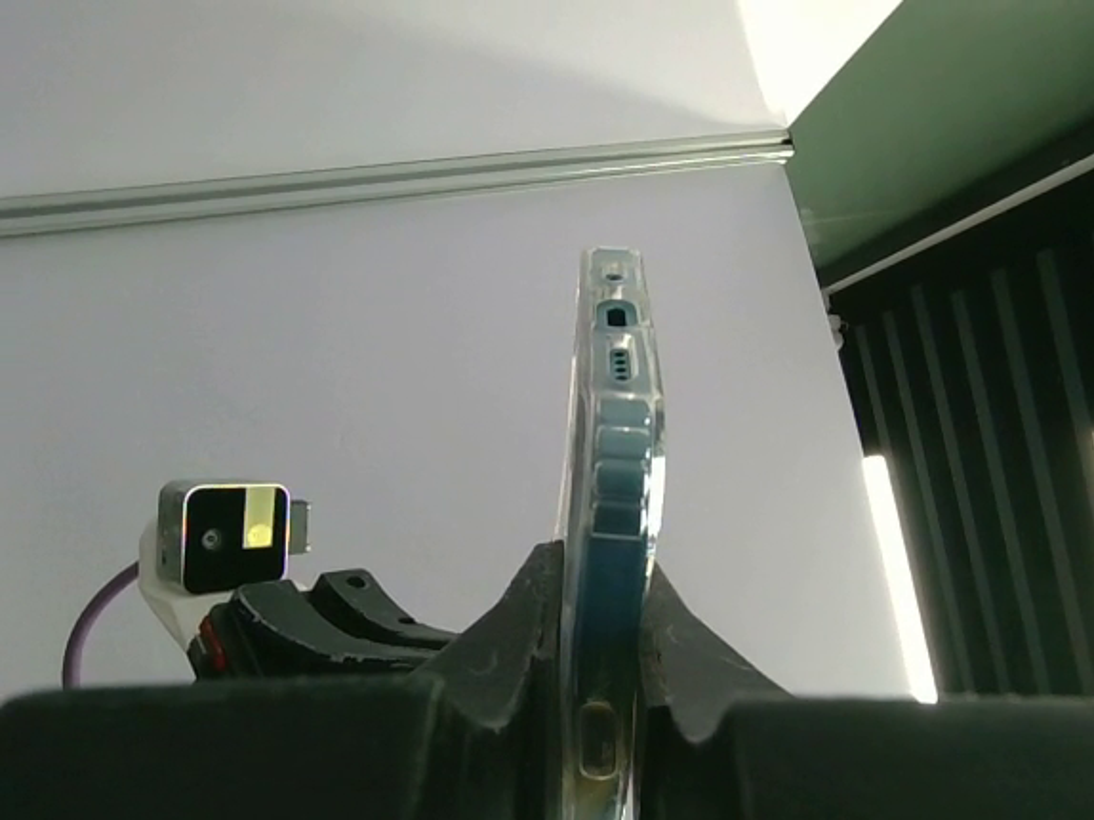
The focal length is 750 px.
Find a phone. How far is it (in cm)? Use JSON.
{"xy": [612, 496], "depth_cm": 9.7}
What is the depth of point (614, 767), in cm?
10.4
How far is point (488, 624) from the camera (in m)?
0.10
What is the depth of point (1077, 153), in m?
1.58
